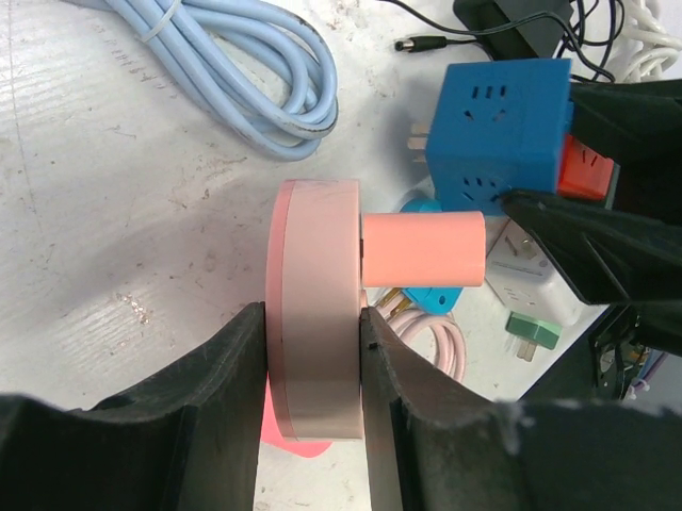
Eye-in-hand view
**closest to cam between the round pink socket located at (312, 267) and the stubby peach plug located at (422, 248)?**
The round pink socket

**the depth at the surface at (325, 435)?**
15.5 centimeters

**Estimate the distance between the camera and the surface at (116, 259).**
19.6 centimeters

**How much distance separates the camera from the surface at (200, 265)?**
21.9 centimeters

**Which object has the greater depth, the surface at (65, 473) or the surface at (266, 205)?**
The surface at (266, 205)

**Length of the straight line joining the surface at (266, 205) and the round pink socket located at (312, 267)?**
10.5 centimeters

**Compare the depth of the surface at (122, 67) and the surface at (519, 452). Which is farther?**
The surface at (122, 67)

